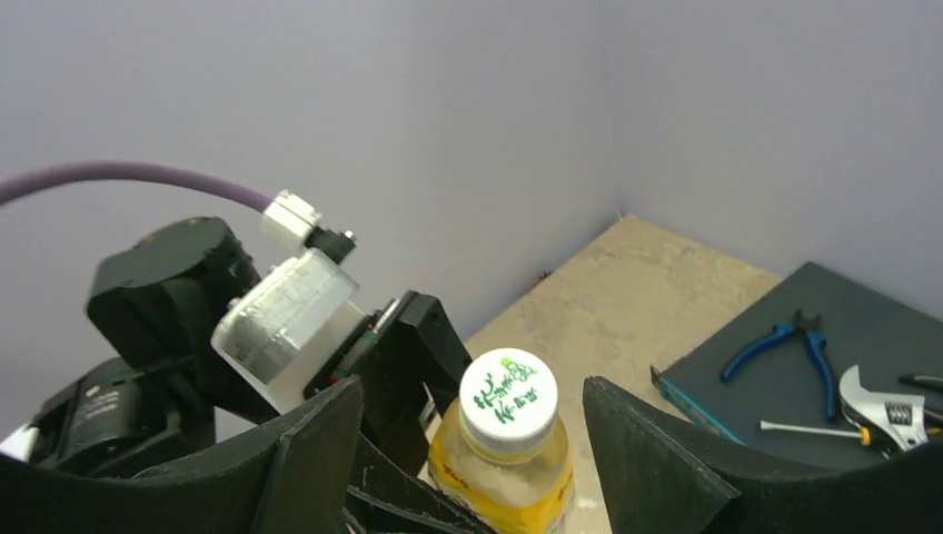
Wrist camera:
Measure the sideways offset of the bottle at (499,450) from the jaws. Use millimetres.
right 8
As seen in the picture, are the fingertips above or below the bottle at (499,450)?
above
